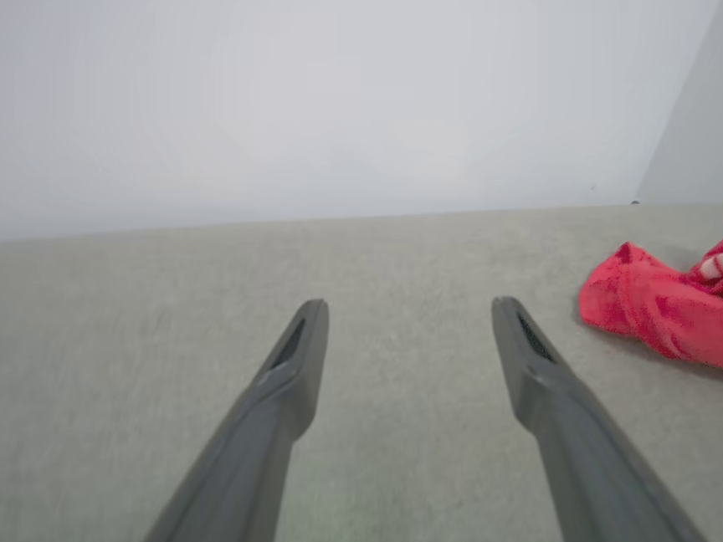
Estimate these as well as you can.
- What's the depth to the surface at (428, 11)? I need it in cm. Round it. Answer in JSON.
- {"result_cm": 43}
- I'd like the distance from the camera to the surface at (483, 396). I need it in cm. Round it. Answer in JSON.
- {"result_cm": 20}
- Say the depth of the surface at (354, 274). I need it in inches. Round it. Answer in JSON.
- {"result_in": 10}
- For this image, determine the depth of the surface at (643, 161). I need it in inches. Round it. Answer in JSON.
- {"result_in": 24}
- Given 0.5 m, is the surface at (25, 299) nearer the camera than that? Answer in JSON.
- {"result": true}
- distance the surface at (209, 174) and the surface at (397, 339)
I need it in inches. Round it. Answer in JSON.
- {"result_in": 14}
